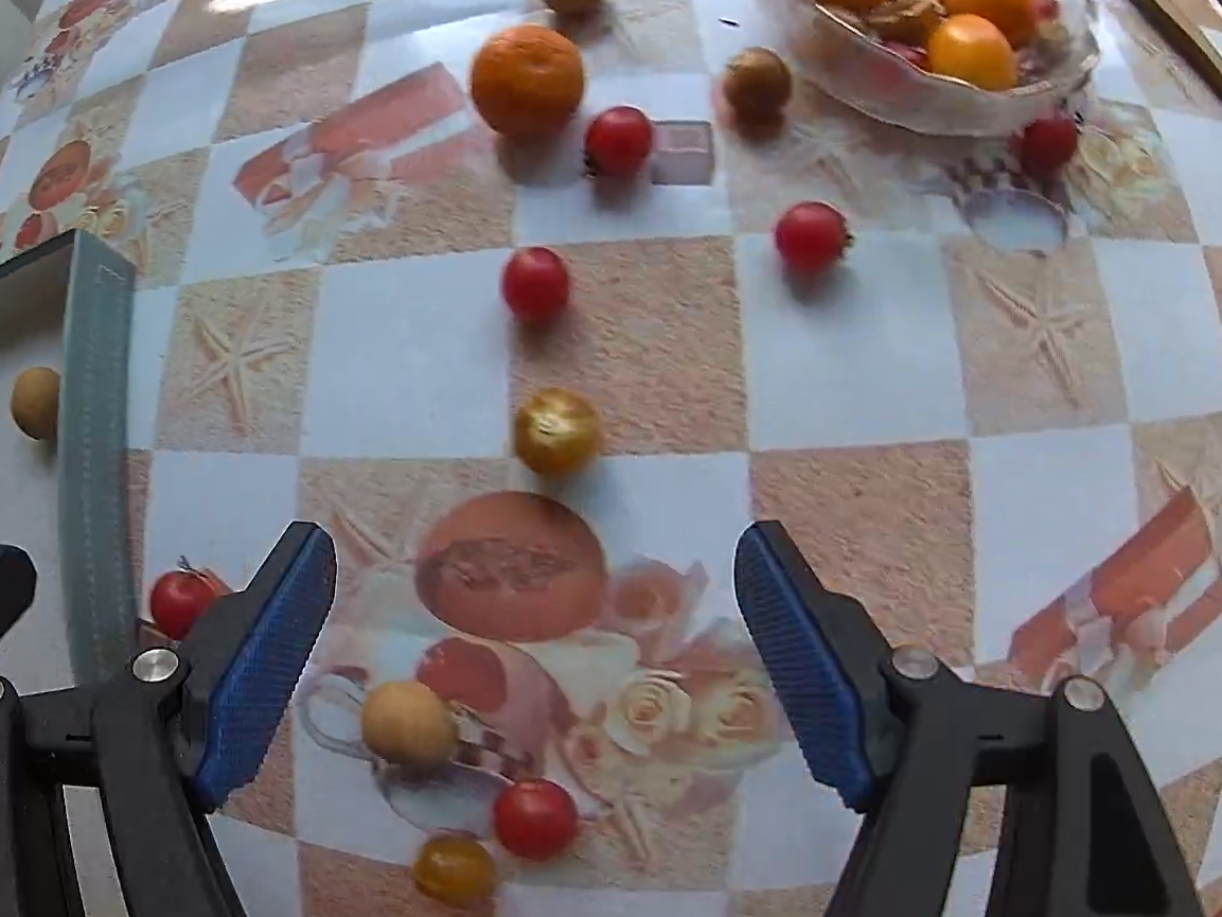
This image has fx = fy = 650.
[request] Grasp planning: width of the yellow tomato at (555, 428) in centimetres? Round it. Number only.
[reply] 2
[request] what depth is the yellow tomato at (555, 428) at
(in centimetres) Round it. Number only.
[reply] 16
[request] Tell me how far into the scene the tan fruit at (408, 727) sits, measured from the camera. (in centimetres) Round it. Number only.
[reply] 14
